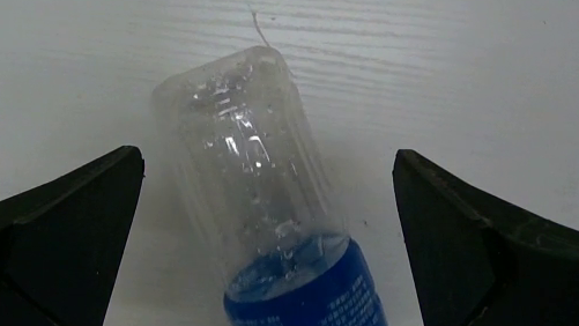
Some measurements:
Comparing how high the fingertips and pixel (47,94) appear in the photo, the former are lower.
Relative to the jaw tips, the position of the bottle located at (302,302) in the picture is lower.
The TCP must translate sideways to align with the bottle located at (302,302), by 1.4cm right.
